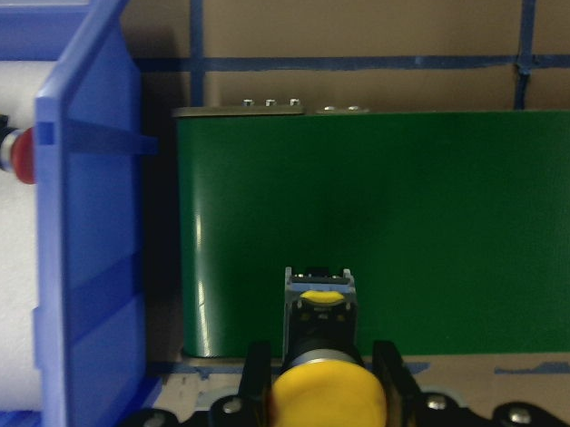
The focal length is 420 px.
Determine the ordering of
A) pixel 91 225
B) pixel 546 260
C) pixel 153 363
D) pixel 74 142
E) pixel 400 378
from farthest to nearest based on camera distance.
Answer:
1. pixel 153 363
2. pixel 546 260
3. pixel 91 225
4. pixel 74 142
5. pixel 400 378

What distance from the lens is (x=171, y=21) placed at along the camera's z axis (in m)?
0.315

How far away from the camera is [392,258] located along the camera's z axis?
256 millimetres

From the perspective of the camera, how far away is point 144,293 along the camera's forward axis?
1.105 ft

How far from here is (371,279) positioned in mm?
257

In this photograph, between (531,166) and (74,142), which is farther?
(531,166)

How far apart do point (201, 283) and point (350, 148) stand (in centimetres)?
12.3

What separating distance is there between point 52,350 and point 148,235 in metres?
0.142

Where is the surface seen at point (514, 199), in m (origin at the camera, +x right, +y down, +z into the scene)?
(0.138, -0.008, 0.253)

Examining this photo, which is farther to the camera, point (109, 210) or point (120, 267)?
point (120, 267)

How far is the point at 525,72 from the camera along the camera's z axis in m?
0.311

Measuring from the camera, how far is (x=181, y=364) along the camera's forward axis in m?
0.345

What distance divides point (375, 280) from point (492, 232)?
3.00 inches

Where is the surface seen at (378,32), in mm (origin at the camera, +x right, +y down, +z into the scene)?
(69, -134, 311)

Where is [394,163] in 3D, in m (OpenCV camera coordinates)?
(0.065, -0.030, 0.252)

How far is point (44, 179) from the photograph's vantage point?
19.1cm

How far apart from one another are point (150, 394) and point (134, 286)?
0.277ft

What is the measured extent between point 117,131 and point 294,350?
7.21 inches

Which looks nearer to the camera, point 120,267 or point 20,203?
point 120,267

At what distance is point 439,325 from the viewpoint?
259 millimetres

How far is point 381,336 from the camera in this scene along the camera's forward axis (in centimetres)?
26.0

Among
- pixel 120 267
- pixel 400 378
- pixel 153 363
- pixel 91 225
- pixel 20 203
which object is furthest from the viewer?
pixel 153 363

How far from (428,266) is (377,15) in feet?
0.615
